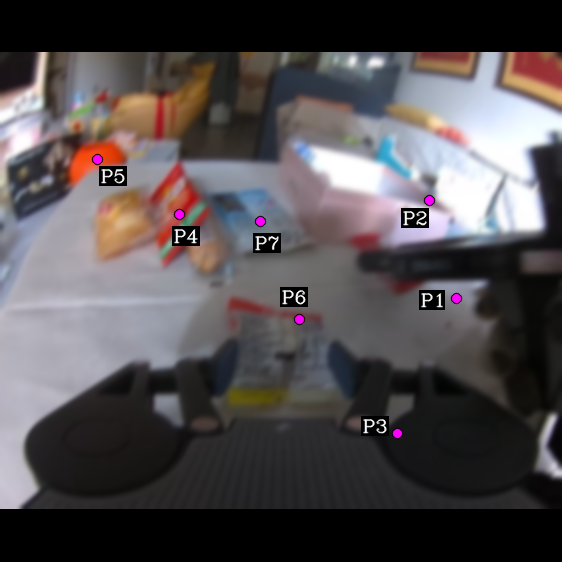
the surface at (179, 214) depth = 215 millimeters
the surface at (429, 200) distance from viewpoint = 336 millimeters
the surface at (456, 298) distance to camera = 264 millimeters
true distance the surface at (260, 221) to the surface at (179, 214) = 86 millimeters
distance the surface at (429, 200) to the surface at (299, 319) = 313 millimeters
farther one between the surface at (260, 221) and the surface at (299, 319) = the surface at (260, 221)
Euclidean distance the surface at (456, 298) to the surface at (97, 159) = 718 millimeters
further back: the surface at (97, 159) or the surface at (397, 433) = the surface at (97, 159)
